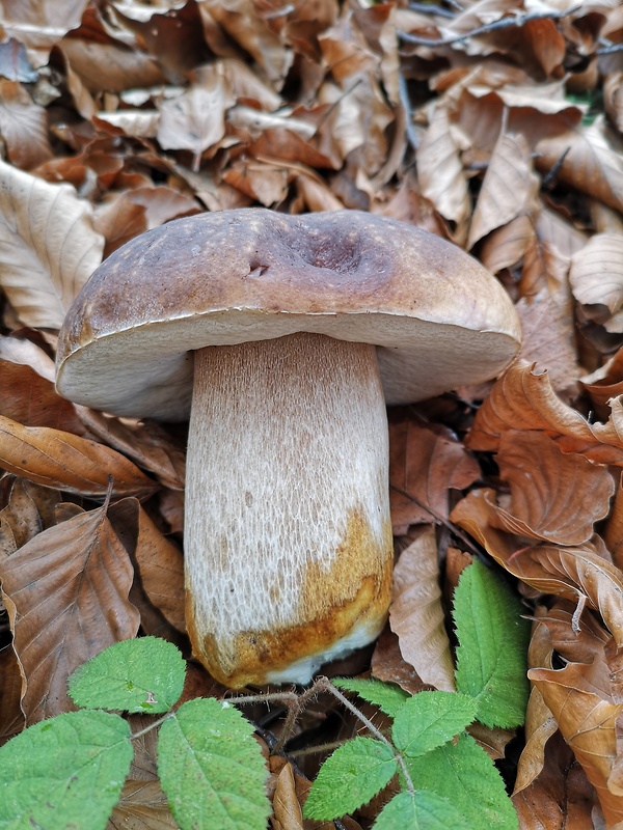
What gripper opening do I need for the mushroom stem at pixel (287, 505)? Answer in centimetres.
6.4
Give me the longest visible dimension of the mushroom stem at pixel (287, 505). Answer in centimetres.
11.1
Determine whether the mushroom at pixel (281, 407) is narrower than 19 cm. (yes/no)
Yes.
